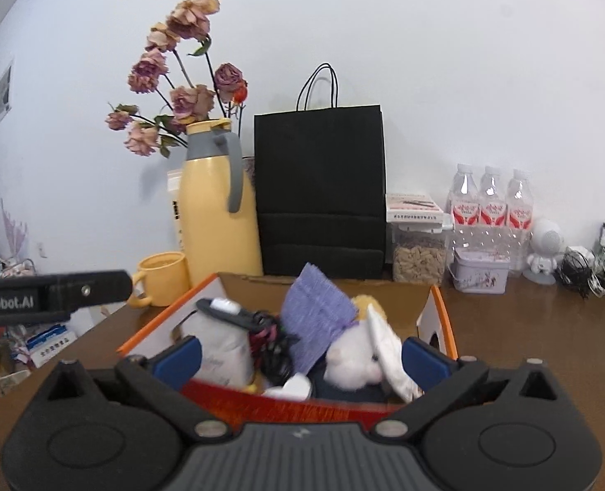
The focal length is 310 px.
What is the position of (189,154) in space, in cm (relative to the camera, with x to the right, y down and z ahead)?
(-19.1, -15.7, 48.5)

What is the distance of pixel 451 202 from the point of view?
0.562 meters

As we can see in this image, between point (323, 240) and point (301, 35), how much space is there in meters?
0.471

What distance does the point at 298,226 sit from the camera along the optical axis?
0.601m

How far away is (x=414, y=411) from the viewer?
5.9 cm

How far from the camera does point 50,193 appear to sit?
1.025 meters

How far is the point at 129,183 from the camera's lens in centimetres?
85.1

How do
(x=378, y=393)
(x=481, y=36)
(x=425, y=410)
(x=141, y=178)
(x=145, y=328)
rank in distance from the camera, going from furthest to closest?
1. (x=141, y=178)
2. (x=481, y=36)
3. (x=145, y=328)
4. (x=378, y=393)
5. (x=425, y=410)

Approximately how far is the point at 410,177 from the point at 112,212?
931mm

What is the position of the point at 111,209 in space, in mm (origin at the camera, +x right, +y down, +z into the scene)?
(-656, -134, 910)

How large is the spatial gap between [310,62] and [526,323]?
66.0cm

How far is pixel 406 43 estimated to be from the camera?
0.521m

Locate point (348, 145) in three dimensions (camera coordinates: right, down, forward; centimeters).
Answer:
(8.1, -17.9, 52.3)

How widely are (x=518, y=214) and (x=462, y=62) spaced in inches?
13.20

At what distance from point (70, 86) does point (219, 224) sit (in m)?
1.039

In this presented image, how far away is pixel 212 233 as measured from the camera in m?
0.490

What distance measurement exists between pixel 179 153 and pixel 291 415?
29.32 inches

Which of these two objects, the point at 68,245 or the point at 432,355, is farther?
the point at 68,245

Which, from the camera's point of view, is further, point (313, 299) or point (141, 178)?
point (141, 178)

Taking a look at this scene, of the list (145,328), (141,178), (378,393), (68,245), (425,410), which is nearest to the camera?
(425,410)

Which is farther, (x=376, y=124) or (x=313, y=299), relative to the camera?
(x=376, y=124)

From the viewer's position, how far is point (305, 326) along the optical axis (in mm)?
327

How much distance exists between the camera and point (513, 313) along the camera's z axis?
1.367 feet
